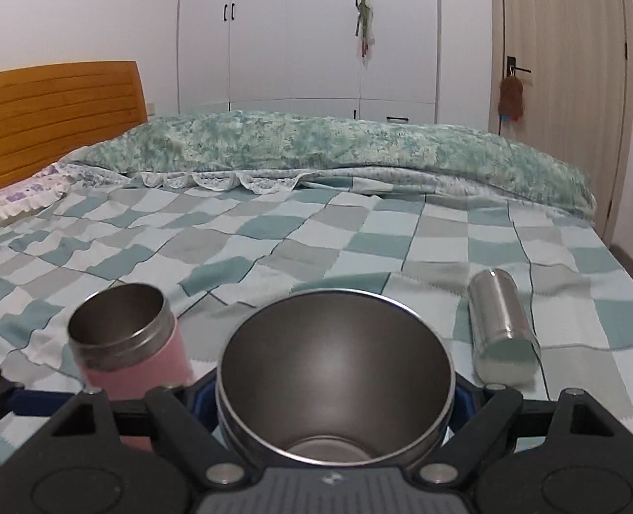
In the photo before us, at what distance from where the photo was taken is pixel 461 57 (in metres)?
1.70

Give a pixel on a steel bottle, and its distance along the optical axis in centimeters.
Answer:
[502, 324], 30.9 centimeters

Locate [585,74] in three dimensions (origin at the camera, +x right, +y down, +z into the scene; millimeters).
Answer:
(1511, -1091, 1459)

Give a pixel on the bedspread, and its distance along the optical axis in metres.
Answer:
(284, 240), 0.609 metres

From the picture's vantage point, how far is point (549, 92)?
1.59m

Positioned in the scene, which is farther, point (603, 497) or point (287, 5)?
point (287, 5)

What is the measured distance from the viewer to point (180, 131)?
3.952ft

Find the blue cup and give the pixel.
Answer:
(333,368)

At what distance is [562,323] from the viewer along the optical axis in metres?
0.36

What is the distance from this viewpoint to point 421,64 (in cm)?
178.3

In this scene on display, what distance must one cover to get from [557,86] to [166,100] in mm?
2474

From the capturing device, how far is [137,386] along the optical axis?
20.4 cm

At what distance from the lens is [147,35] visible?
73.57 inches

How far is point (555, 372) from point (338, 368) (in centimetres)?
28.1

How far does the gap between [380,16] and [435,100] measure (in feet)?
1.96

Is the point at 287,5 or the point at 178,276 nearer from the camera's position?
the point at 178,276

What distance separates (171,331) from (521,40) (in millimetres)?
2199

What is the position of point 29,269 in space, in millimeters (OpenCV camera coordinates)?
(-561, 13, 547)

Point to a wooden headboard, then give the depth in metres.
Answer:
[40,133], 1.263 metres

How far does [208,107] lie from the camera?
2.28 meters

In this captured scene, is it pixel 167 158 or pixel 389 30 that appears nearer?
pixel 167 158
